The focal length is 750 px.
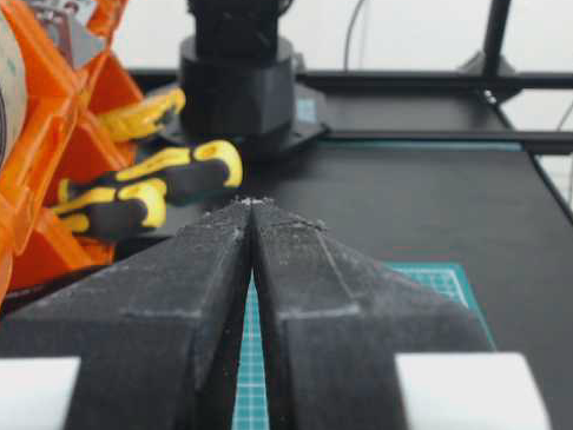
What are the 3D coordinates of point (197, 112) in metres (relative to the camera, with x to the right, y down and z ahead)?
(-0.106, -0.122, 0.885)

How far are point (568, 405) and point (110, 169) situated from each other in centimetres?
37.1

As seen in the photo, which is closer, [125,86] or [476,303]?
[125,86]

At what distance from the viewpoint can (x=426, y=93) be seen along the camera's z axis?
1093 millimetres

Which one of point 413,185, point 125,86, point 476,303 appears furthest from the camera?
point 413,185

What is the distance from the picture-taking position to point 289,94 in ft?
2.99

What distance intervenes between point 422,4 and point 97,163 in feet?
7.22

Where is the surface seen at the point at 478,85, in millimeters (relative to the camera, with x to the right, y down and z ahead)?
(286, -194, 1120)

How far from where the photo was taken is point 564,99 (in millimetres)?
2586

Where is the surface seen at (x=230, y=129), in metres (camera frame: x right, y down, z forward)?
(-0.066, -0.101, 0.879)

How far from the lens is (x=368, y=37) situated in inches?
99.15

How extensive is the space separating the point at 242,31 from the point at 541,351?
49.1 centimetres

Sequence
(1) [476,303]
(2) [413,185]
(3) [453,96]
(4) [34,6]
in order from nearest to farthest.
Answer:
(4) [34,6] → (1) [476,303] → (2) [413,185] → (3) [453,96]

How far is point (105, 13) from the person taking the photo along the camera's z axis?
41.6 cm

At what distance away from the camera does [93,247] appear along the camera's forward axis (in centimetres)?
40.5

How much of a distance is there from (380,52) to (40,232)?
2323 mm

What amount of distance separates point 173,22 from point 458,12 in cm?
96.0

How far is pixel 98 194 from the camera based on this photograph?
1.318 ft

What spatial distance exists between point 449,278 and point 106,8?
40.5cm

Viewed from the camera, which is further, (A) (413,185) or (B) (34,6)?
(A) (413,185)

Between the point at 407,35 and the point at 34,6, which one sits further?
the point at 407,35

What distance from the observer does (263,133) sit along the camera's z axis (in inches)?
34.86

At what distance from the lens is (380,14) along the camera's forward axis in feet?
8.13
